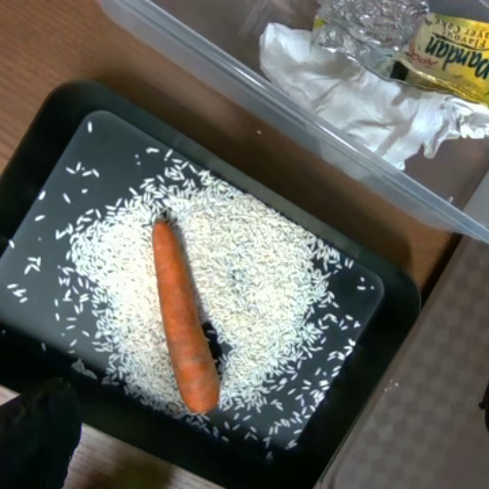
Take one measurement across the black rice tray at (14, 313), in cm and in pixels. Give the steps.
True size ≈ 19.2 cm
Edge pixels: (101, 429), (248, 180)
Size in pixels = √((248 − 101)² + (429 − 180)²) = 289 px
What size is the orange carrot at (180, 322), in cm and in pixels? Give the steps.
True size ≈ 12.8 cm
Edge pixels: (154, 227), (206, 410)
Size in pixels = √((206 − 154)² + (410 − 227)²) = 190 px
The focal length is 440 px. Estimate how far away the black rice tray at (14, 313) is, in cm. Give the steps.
Depth = focal length × true size / size in pixels = 440 × 19.2 / 289 = 29.2 cm
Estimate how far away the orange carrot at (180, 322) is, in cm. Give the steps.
Depth = focal length × true size / size in pixels = 440 × 12.8 / 190 = 29.6 cm
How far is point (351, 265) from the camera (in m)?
0.330
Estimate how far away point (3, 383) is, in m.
0.264
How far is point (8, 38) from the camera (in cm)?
28.1
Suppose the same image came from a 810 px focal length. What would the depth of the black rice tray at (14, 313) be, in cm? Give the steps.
Depth = focal length × true size / size in pixels = 810 × 19.2 / 289 = 53.8 cm
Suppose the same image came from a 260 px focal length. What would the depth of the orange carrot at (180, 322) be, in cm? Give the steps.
Depth = focal length × true size / size in pixels = 260 × 12.8 / 190 = 17.5 cm
